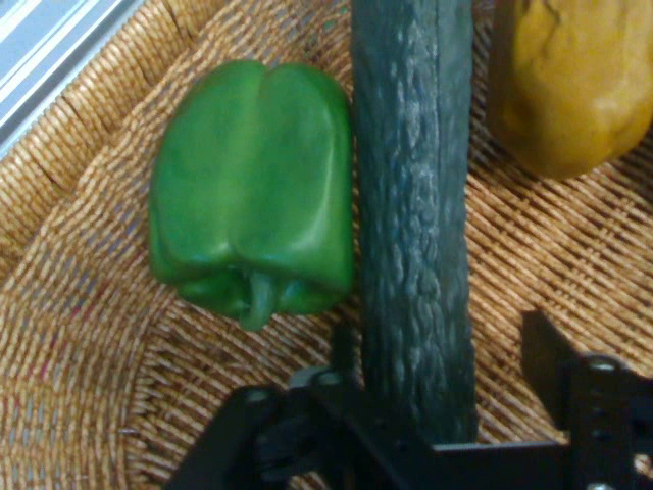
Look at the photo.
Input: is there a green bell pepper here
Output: Yes.
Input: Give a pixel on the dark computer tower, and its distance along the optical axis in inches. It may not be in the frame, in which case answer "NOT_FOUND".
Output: NOT_FOUND
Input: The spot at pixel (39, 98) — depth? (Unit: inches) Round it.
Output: 11 inches.
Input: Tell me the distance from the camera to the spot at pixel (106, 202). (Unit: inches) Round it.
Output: 9 inches.
